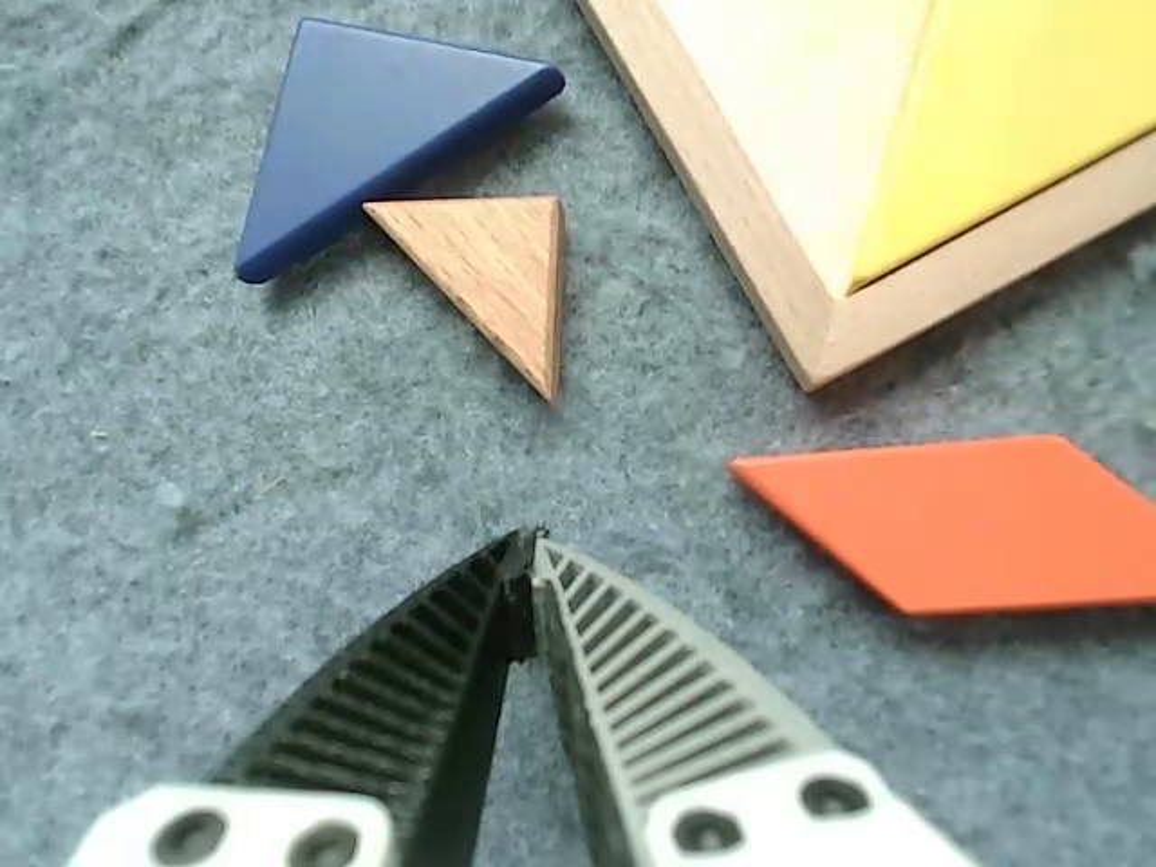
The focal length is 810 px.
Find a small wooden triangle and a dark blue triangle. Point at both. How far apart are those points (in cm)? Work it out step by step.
Small wooden triangle: at (492, 275), depth ≈ 13.3 cm
Dark blue triangle: at (371, 123), depth ≈ 13.8 cm
Difference across the image ≈ 3.4 cm
Depth difference = 13.8 − 13.3 = 0.5 cm
Distance = √(difference across the image² + depth difference²) = √(3.4² + 0.5²) = 3.4 cm
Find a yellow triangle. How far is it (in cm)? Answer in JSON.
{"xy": [994, 109], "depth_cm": 12.5}
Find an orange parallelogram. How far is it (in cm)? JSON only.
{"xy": [958, 521], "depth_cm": 12.0}
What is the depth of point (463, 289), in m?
0.134
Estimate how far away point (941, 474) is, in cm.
12.1
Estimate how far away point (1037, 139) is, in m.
0.124
